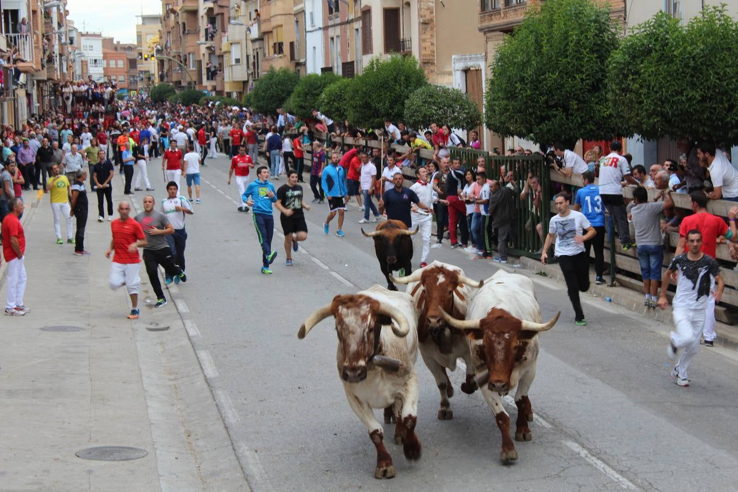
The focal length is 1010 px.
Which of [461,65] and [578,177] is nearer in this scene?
[578,177]

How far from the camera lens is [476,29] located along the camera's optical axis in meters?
36.9

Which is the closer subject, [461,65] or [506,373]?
[506,373]

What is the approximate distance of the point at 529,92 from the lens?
18828 mm

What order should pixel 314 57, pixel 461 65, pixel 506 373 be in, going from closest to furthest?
pixel 506 373 → pixel 461 65 → pixel 314 57

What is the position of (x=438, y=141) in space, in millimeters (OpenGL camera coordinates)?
(1838, 2768, -26750)

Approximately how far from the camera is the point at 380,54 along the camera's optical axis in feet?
139

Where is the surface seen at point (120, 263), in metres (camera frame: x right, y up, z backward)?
(-3.74, -0.27, -15.16)

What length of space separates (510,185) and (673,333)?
951cm

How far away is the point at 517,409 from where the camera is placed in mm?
9688

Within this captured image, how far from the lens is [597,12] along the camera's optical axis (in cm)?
1920

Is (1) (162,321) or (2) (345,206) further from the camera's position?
(2) (345,206)

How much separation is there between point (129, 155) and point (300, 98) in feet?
42.4

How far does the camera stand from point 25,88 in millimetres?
59406

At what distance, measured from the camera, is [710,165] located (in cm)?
1445

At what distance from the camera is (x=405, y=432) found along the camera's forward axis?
843 cm

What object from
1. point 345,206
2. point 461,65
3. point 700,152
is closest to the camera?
point 700,152

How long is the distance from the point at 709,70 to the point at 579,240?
3.51 meters

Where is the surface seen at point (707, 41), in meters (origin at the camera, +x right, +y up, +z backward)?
(5.10, 3.09, -15.19)

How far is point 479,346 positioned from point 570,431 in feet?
5.39

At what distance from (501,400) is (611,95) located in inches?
365

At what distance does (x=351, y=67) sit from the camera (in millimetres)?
51469

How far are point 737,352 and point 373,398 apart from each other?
640cm
